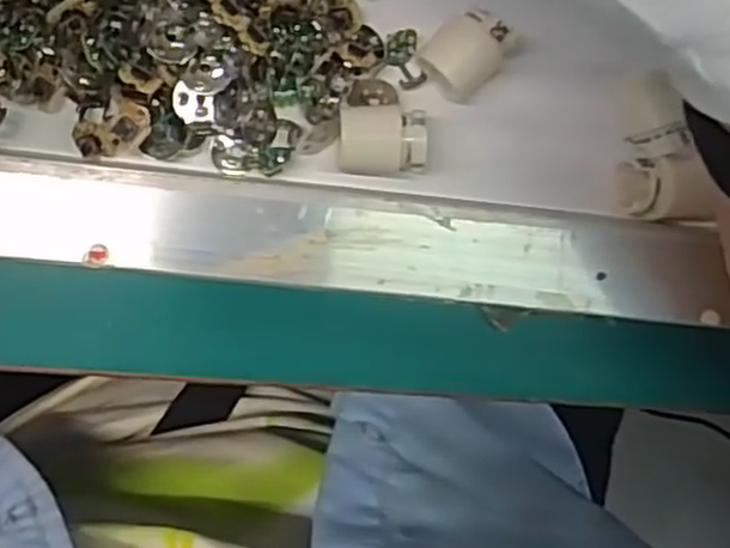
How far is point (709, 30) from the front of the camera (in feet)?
0.55

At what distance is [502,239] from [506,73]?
0.05 meters

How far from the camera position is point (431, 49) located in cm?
25.1

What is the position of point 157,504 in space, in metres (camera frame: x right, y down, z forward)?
(-0.073, 0.077, 0.296)

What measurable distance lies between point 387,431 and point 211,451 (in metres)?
0.07

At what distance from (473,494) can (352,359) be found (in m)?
0.09

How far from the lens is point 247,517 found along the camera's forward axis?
0.29 metres

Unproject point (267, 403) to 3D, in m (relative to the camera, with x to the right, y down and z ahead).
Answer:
(-0.044, 0.053, 0.367)

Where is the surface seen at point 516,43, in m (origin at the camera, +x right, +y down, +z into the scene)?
(0.046, -0.072, 0.254)

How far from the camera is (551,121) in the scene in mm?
270

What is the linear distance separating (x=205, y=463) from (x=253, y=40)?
161 mm

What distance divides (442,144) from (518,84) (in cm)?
3.1

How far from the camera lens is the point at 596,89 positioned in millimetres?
267

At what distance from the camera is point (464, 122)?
26.8 centimetres

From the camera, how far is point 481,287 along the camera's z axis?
25.8cm

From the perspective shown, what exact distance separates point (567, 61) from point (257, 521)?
0.18m

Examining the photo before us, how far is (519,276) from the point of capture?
26.0 centimetres

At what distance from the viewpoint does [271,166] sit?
251 millimetres
